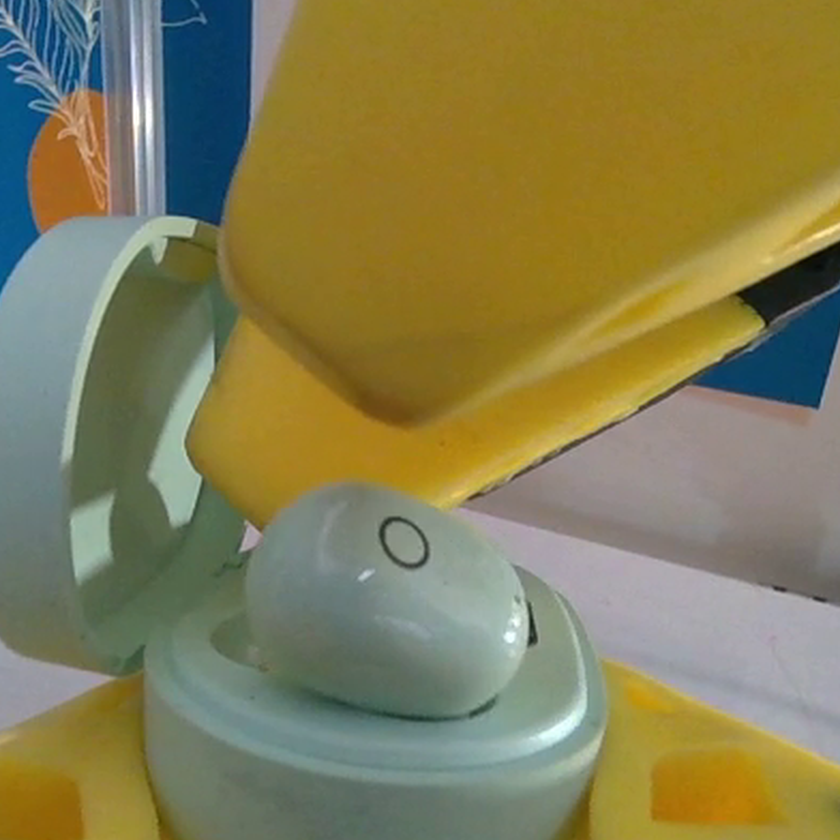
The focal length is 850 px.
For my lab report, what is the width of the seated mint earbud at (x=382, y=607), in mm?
25 mm
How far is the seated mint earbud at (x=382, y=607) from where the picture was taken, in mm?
67 mm
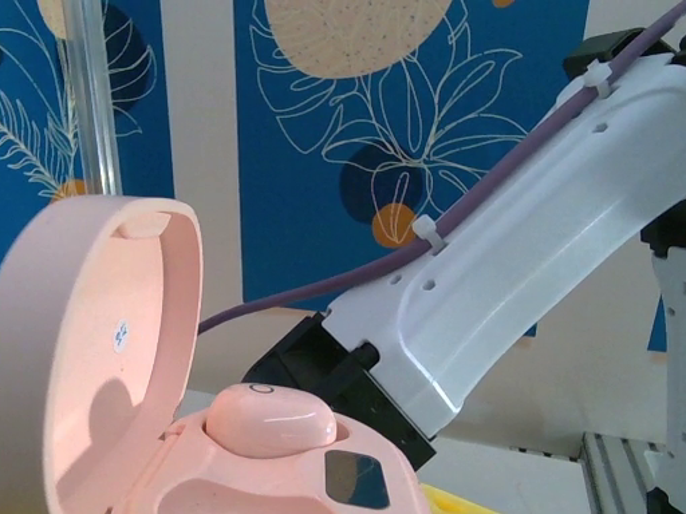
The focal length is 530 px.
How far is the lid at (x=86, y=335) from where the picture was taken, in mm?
65 mm
